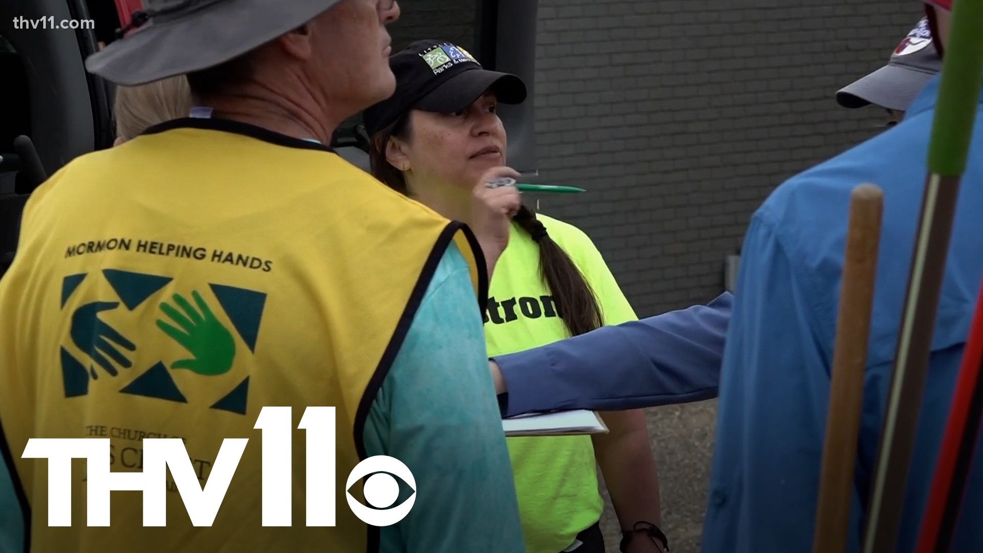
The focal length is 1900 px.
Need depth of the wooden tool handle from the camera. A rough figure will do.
1.9 m
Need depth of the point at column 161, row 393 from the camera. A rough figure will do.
2.2 m
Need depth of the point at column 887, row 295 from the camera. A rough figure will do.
2.1 m
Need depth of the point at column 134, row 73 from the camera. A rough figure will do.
2.3 m
